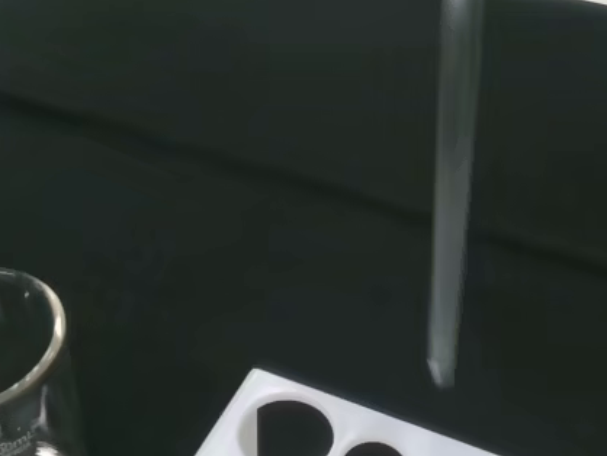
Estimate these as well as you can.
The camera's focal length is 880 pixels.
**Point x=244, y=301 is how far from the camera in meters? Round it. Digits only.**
0.46

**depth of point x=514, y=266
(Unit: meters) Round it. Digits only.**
0.48

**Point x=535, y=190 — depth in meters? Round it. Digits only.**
0.54

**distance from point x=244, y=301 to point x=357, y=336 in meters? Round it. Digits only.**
0.06

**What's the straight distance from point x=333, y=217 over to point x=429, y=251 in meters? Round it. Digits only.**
0.06

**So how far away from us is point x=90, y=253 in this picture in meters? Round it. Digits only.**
0.48

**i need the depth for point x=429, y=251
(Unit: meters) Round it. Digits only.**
0.49

